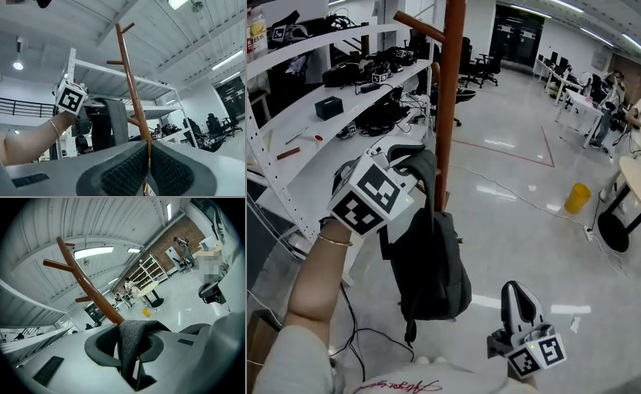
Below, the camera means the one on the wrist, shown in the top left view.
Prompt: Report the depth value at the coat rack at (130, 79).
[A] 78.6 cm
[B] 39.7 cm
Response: B

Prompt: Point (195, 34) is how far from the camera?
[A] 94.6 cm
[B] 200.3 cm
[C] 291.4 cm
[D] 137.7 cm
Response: B

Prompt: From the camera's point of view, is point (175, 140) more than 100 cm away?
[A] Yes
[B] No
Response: A

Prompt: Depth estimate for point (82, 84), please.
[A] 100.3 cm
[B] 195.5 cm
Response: A

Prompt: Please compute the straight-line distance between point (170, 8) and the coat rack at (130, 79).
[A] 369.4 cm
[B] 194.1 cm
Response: B

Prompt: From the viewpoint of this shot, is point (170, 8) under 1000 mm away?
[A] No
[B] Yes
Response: A

